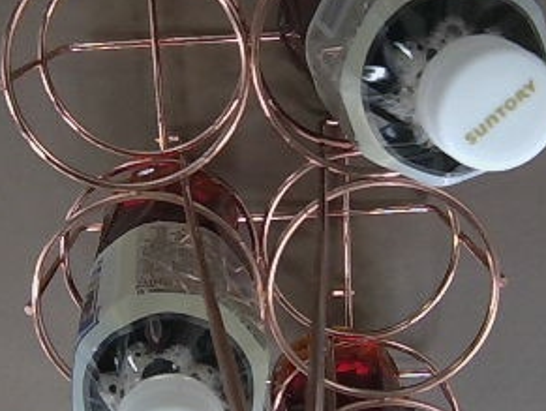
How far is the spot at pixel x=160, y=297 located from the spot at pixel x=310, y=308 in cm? approx. 17.8 cm
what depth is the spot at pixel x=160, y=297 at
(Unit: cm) approx. 28.3 cm
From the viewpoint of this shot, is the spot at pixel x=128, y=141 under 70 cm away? yes
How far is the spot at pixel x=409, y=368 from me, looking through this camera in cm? approx. 45.6 cm
